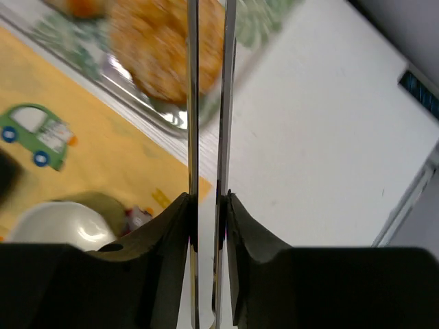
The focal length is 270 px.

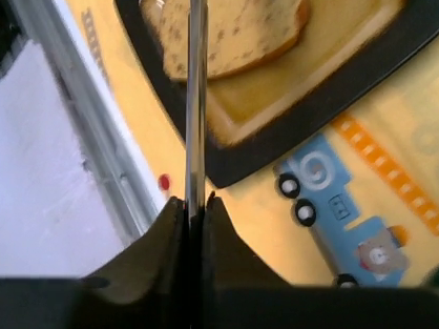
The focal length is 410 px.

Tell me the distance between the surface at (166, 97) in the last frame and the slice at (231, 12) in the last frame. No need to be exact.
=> 3 in.
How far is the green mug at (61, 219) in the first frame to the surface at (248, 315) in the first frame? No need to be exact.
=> 8 in.
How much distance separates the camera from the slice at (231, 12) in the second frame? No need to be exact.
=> 11 in.
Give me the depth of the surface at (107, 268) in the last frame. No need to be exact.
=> 3 in.
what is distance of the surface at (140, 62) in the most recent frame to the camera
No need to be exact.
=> 13 in.
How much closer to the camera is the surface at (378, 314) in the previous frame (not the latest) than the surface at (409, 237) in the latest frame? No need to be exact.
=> 8 in.
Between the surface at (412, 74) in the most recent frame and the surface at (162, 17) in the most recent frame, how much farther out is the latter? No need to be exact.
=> 3 in.
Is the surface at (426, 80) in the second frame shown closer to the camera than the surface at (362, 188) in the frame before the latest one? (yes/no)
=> Yes.
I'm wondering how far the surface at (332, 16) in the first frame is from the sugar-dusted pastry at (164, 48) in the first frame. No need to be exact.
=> 10 in.
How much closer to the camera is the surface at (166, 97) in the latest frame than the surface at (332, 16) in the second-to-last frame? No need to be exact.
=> 2 in.
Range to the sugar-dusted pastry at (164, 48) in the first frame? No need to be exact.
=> 10 in.
